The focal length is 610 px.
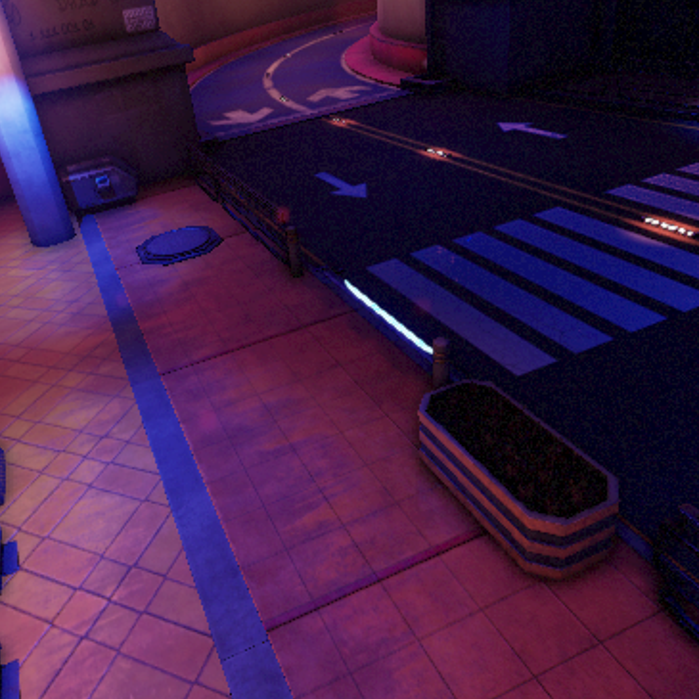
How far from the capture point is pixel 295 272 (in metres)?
12.4

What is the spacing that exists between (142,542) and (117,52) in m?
15.8

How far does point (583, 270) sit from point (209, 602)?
907cm

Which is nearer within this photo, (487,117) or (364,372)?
(364,372)

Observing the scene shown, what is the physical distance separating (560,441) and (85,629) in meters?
5.23

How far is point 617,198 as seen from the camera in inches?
586

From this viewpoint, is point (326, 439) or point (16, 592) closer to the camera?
point (16, 592)

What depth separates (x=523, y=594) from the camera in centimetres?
646

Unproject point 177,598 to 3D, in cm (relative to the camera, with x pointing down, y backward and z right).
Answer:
(261, -648, -187)

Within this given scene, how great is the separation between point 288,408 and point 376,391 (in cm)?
131

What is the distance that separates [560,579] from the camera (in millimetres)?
6459

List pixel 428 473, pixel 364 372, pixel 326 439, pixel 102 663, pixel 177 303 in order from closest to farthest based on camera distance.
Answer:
pixel 102 663 → pixel 428 473 → pixel 326 439 → pixel 364 372 → pixel 177 303

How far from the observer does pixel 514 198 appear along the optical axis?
15510 millimetres

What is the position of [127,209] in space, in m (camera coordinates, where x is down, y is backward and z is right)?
(-4.20, -17.27, -6.70)

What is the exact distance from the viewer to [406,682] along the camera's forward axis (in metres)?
5.77

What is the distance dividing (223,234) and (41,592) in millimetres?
10023

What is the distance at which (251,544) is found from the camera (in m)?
7.03

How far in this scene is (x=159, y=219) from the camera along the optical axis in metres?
16.3

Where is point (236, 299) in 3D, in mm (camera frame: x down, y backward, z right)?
(-1012, -11943, -2310)

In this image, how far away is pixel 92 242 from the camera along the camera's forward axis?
1527 centimetres

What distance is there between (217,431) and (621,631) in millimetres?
5126

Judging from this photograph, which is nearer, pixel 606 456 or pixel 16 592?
pixel 16 592

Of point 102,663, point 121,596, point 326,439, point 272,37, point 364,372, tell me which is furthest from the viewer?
point 272,37
